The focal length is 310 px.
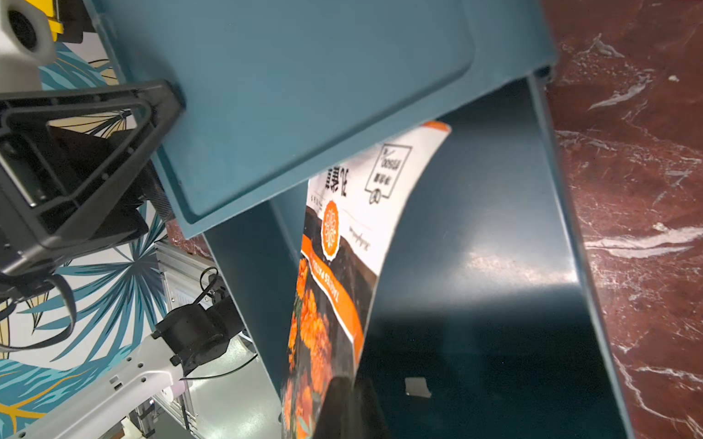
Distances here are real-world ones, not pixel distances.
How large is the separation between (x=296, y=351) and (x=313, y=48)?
0.113m

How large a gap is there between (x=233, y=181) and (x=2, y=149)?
0.327ft

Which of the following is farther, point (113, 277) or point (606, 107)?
point (113, 277)

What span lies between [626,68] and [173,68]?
29.9 cm

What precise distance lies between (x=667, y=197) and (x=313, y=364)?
0.286 m

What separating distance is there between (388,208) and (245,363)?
0.661 meters

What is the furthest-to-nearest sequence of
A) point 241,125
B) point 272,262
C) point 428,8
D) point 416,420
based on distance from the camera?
point 272,262 → point 416,420 → point 241,125 → point 428,8

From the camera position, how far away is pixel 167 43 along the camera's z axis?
0.145 metres

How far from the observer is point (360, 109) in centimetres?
10.0

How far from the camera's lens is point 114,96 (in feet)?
0.488

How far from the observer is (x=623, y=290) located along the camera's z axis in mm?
267

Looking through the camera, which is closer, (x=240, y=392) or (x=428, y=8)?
(x=428, y=8)

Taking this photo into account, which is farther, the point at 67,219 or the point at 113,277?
the point at 113,277

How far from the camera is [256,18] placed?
0.114m

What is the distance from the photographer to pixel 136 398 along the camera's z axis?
406mm

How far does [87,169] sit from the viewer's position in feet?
0.520

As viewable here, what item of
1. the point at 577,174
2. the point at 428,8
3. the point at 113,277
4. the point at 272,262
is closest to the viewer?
the point at 428,8

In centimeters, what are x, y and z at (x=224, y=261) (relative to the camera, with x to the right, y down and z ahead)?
(-8.1, 2.5, 19.4)

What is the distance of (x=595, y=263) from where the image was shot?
27.2 centimetres

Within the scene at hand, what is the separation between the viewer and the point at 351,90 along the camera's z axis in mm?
100

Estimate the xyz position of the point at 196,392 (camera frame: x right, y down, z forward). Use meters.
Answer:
(-0.418, 0.432, 0.827)

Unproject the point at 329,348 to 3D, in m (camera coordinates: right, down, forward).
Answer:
(-0.008, 0.041, 0.105)

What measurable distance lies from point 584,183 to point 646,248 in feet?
0.215
